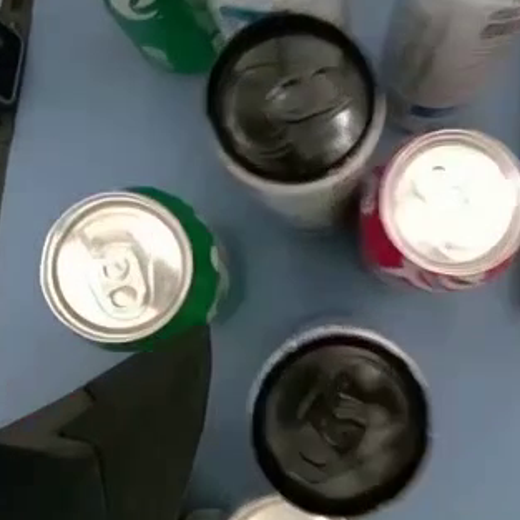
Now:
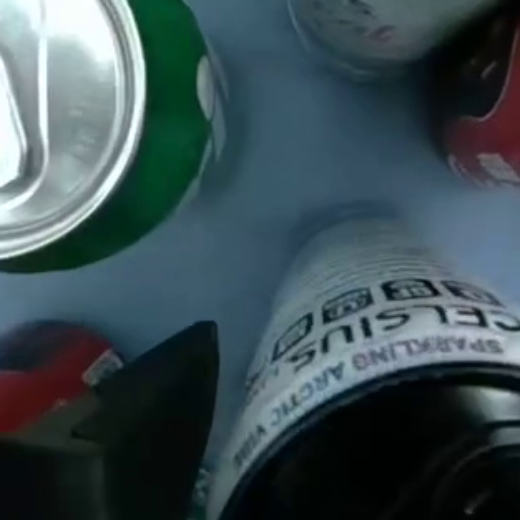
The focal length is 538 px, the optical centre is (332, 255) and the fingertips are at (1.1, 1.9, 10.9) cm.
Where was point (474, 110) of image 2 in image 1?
[362, 247]
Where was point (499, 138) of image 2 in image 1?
[371, 260]
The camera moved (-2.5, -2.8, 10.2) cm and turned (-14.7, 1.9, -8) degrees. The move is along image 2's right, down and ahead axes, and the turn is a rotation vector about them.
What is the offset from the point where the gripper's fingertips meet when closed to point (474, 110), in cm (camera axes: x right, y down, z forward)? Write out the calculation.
In image 1: (362, 247)
Lens distortion: small
With the camera's turn undone = (362, 247) rotated by (14.7, -1.9, 8) degrees = (356, 109)
Shift in x = 356 - 474 = -118 px
Pixels from centre = 356 - 332 = 24 px
Depth = (focal length * move right - pixels from centre * move ahead) / shift = (538 * (-2.5) - 24 * 10.2) / (-118) = (-1345 - 244.8) / (-118) = -1589.8 / (-118) = 13.5 cm
Right of the camera = (x - centre x) * depth / focal length = (474 - 332) * 13.5 / 538 = 3.6 cm
Down from the camera = (y - centre y) * depth / focal length = (110 - 255) * 13.5 / 538 = -3.6 cm
Offset = (right, down, depth) - fingertips = (3.6, -3.6, 13.5) - (1.1, 1.9, 10.9) = (2.5, -5.5, 2.6) cm
Between the fingers? no
